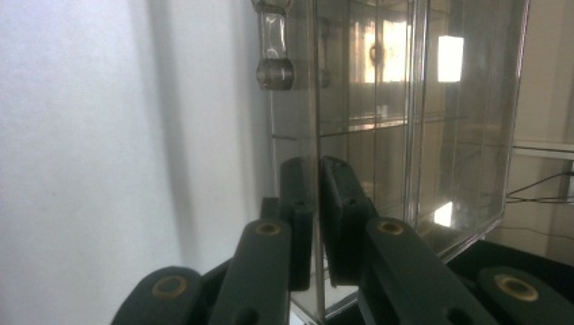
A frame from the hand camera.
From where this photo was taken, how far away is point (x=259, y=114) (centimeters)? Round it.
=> 20 cm
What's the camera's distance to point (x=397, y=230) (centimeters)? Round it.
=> 7 cm
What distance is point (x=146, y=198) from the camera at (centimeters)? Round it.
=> 17 cm
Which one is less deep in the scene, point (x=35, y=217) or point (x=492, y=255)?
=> Point (x=35, y=217)
